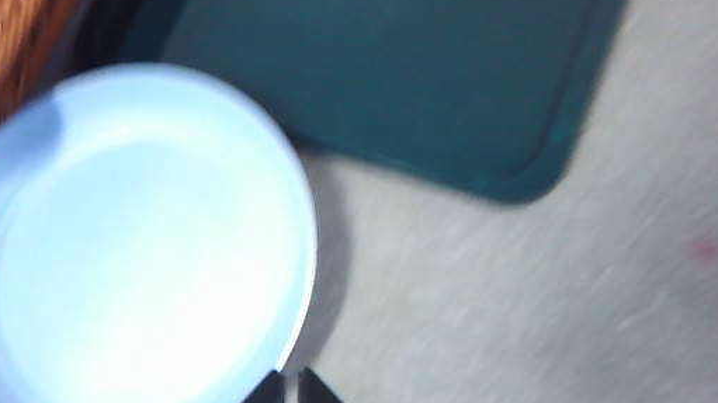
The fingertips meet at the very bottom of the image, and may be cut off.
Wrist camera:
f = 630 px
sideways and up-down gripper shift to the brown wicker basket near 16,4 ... 0.129 m left; 0.065 m up
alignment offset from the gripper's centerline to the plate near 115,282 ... 0.088 m left; 0.067 m down
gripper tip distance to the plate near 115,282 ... 0.217 m
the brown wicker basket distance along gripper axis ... 0.216 m
